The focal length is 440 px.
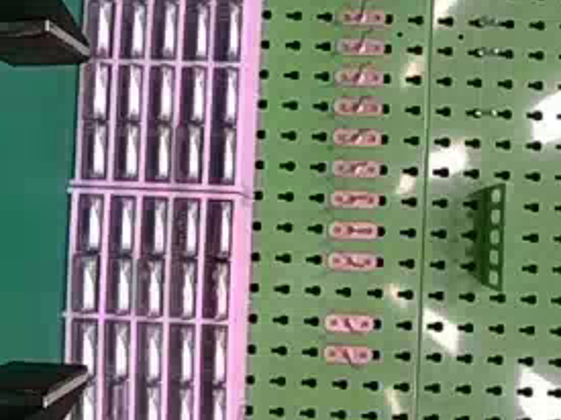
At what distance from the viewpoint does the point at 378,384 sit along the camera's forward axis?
69.9cm

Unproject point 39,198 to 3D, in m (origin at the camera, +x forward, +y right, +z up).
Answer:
(0.513, -0.276, 0.013)

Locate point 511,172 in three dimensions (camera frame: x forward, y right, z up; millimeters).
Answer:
(692, 370, 61)

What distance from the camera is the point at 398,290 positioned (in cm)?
69.4

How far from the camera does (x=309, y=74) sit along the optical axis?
0.71m

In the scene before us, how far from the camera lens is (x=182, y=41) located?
0.57 metres

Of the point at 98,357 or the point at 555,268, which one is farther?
the point at 555,268

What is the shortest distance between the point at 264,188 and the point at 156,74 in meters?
0.24

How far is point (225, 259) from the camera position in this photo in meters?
0.56

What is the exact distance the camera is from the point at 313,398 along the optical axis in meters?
0.69

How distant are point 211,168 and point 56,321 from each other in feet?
0.88

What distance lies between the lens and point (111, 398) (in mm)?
567

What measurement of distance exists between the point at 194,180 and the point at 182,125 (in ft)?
0.24

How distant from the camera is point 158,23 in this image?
1.898 ft

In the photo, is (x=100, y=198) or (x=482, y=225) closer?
(x=100, y=198)

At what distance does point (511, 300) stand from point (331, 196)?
0.33 metres

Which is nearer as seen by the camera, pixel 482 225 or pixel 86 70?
pixel 86 70

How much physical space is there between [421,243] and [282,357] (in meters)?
0.29

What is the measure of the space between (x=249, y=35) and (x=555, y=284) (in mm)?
605

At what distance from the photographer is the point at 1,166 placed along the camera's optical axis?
45.0 centimetres

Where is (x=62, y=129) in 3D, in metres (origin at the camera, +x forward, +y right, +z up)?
(0.552, -0.269, 0.099)
